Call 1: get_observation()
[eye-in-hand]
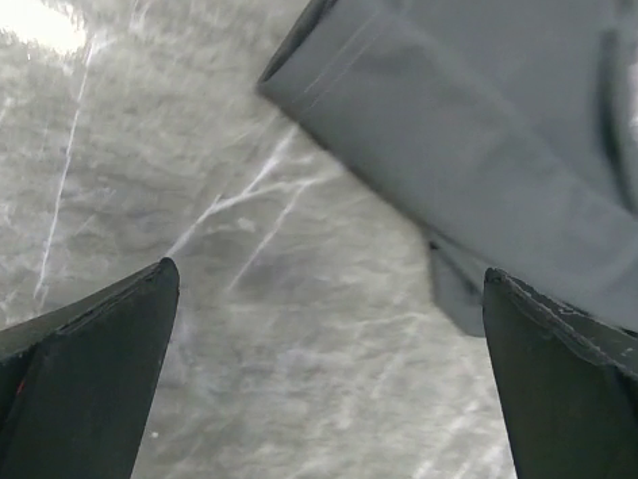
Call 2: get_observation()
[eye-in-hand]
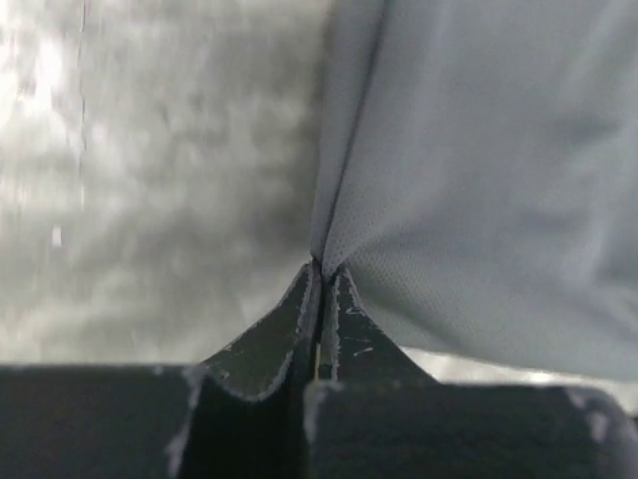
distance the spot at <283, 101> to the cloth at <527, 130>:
92 mm.
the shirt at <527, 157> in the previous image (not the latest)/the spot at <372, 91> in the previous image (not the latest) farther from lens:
The shirt at <527, 157> in the previous image (not the latest).
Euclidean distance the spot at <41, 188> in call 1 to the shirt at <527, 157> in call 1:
218 mm.
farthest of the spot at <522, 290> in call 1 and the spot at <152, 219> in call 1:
The spot at <152, 219> in call 1.
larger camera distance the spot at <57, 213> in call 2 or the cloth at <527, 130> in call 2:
The cloth at <527, 130> in call 2.
